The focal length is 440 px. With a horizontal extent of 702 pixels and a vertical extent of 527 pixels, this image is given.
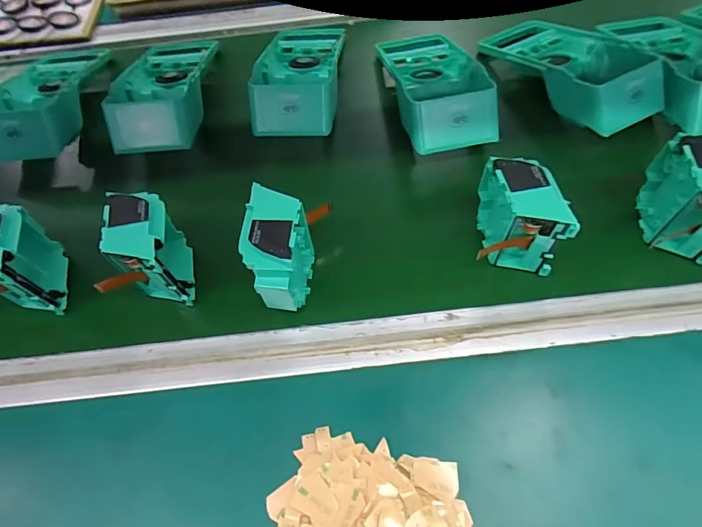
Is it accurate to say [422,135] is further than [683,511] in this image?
Yes

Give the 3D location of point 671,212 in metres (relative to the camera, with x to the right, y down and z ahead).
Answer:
(0.243, -0.039, 0.338)

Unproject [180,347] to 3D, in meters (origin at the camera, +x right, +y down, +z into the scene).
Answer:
(-0.132, 0.065, 0.343)

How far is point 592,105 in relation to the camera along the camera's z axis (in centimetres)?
39.9

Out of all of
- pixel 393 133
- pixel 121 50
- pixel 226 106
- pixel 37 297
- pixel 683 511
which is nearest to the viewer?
pixel 683 511

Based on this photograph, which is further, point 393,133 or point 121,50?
point 121,50

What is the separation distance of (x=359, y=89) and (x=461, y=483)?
0.393 m

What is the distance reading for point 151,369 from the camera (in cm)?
33.6

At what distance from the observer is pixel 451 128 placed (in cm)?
39.9

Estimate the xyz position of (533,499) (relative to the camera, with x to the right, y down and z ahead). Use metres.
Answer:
(0.114, 0.147, 0.277)

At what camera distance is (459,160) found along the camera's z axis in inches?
16.99

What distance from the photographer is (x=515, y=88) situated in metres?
0.472

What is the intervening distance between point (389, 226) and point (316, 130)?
4.68 inches

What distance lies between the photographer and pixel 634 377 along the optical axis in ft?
1.019

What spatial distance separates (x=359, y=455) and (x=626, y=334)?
8.35 inches

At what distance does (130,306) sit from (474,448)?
308mm

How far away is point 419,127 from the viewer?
0.400 m

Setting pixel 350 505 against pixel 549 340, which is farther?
pixel 549 340

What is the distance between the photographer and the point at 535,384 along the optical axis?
31.3 centimetres

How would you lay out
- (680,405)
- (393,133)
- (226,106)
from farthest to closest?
(226,106) > (393,133) > (680,405)

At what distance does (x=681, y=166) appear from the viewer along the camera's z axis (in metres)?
0.329

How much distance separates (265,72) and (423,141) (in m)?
0.196
